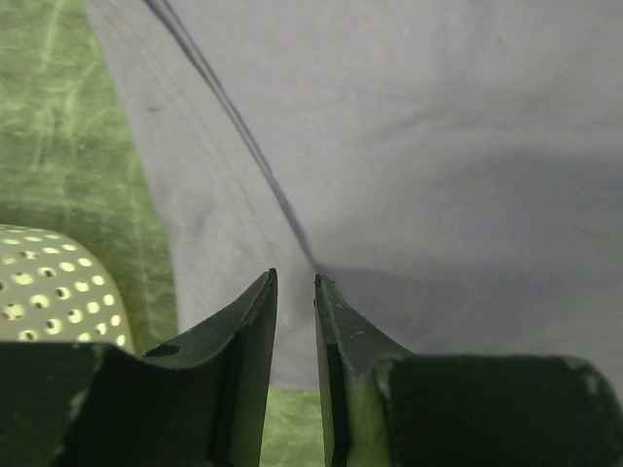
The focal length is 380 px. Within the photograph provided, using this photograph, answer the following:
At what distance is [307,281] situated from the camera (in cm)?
17.9

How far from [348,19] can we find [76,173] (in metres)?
0.160

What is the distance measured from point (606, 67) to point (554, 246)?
65 mm

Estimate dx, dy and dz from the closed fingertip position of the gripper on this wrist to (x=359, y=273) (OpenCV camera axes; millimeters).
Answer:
(28, -1, 22)

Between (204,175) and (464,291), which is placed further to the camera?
(204,175)

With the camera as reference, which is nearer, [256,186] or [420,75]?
[420,75]

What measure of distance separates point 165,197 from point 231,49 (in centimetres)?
7.7

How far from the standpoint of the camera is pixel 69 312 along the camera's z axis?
164 mm

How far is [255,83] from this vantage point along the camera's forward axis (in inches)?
6.56

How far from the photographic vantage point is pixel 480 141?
147 mm

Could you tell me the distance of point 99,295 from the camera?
186 mm

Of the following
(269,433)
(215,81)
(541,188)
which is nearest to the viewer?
(541,188)

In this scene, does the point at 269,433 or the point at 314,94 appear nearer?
the point at 314,94

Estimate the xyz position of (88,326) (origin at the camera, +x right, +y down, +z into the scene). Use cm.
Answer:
(-10.1, 4.1, 17.2)

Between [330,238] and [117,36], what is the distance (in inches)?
5.47

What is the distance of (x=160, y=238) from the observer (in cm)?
19.7

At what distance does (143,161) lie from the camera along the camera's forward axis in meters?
0.190

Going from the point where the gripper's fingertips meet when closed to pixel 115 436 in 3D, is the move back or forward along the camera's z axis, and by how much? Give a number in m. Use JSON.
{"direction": "back", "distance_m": 0.110}

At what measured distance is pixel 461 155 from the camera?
0.150 metres

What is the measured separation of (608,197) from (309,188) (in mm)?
115

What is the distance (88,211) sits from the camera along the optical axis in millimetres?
207

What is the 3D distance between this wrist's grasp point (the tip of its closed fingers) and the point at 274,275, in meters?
0.012

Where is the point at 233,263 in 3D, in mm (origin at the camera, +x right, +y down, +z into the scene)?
(-38, 13, 188)

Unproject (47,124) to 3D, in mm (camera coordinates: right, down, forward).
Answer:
(-141, -60, 202)

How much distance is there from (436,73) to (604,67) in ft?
0.184

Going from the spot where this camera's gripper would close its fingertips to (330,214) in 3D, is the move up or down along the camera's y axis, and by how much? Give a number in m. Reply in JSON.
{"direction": "up", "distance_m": 0.027}

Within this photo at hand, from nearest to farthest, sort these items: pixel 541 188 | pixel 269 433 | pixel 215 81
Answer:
pixel 541 188 → pixel 215 81 → pixel 269 433
